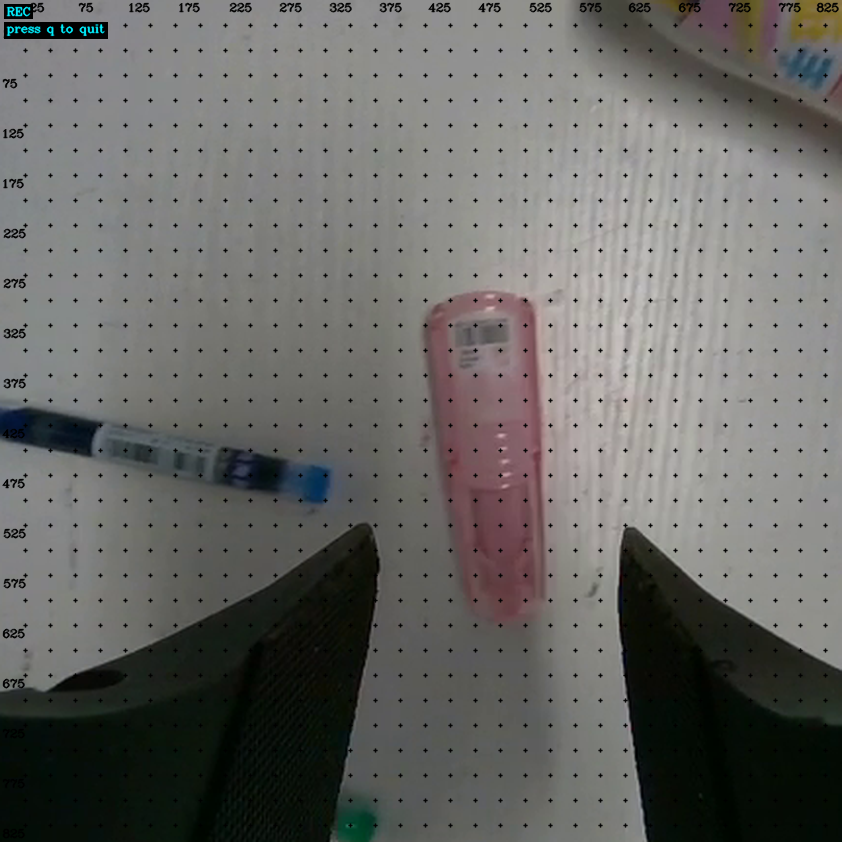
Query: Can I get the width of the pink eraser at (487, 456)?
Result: 2.7 cm.
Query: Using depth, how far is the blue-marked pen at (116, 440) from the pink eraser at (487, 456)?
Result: 9.3 cm.
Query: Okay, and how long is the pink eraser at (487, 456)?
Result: 8.4 cm.
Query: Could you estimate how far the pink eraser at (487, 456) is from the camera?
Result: 19.4 cm.
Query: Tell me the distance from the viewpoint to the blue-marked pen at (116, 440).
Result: 19.0 cm.
